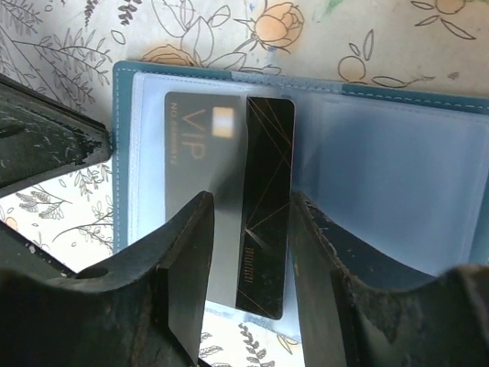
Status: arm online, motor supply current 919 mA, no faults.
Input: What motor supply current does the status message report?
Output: 919 mA
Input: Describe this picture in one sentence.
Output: Dark gripper fingers are close to a grey and black card-like item lying in a pale blue, stitched-edge holder.
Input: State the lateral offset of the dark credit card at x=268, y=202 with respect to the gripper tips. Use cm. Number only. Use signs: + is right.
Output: +0.7
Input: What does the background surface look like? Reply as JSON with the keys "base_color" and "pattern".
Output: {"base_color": "white", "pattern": "floral"}
